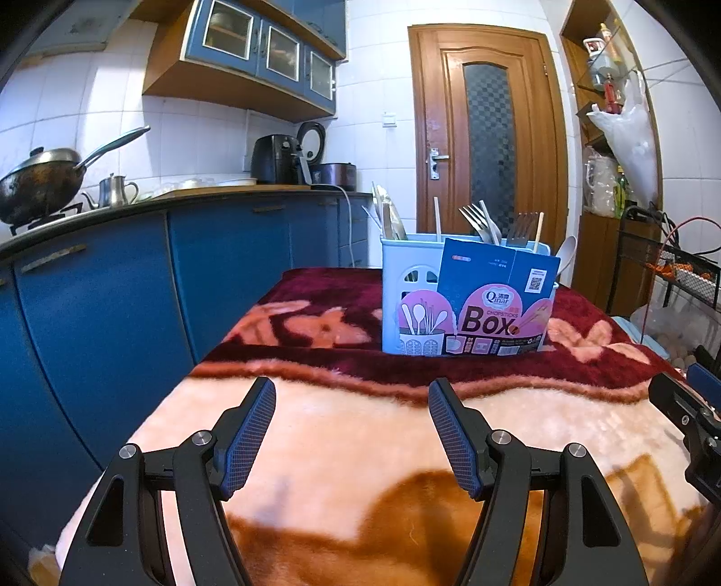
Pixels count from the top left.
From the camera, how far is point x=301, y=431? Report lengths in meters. about 0.174 meters
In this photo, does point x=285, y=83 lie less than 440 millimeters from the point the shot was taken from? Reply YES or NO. NO
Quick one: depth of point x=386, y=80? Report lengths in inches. about 47.8 inches
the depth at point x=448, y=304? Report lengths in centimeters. about 23.5 centimeters
